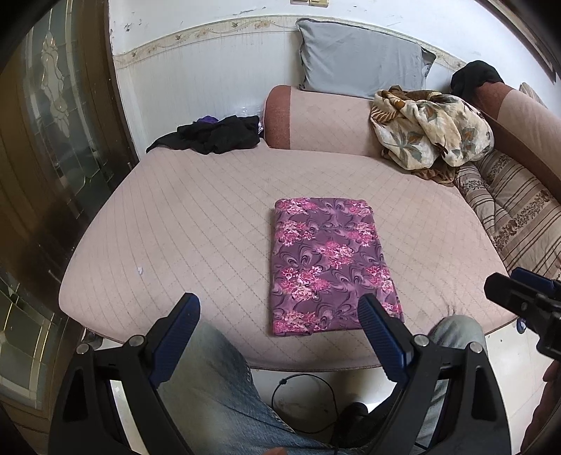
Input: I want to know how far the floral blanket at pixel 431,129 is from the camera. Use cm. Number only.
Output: 53.7
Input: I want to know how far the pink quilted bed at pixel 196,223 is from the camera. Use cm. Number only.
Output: 48.5
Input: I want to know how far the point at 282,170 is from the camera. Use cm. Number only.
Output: 66.5
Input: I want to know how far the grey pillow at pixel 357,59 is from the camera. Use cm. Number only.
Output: 64.2
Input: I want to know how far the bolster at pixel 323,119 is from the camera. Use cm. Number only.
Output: 72.9
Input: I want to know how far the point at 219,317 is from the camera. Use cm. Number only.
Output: 33.9
